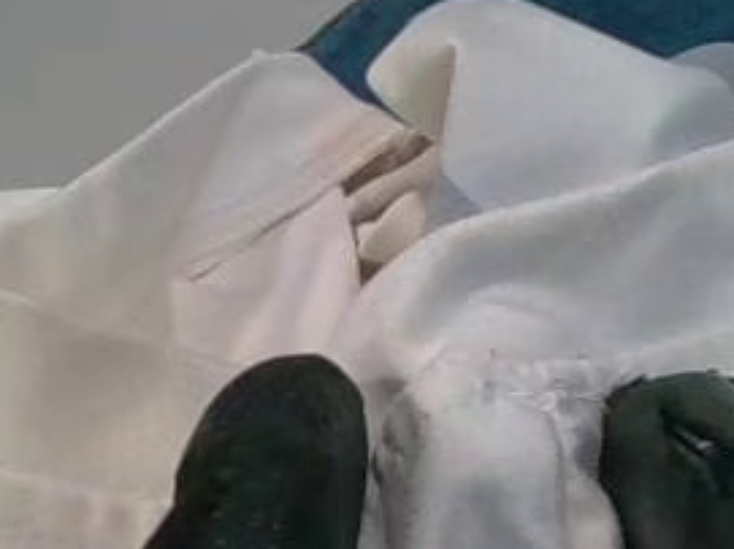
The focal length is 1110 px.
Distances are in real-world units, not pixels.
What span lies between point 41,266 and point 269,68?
0.174 ft

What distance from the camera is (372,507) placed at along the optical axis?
8.8cm

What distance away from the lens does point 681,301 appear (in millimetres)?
112

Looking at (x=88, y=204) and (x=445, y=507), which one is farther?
(x=88, y=204)

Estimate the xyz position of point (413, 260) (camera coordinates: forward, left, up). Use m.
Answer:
(0.112, -0.005, 0.001)

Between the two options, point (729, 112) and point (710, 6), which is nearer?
point (729, 112)

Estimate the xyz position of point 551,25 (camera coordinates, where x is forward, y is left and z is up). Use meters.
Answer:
(0.153, -0.026, 0.035)

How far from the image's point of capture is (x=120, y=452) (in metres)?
0.122

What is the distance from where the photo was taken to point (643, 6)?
10.70 inches

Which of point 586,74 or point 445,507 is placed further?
point 586,74

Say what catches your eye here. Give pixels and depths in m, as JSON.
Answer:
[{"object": "white shirt", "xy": [55, 488], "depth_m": 0.116}]

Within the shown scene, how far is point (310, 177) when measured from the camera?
16.1 centimetres

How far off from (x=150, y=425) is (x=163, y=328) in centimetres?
2.0

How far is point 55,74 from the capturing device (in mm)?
411

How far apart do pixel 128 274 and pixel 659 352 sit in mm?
75

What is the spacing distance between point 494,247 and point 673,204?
2.0cm

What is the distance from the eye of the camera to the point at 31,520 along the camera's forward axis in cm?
11.1

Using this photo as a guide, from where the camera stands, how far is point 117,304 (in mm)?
146
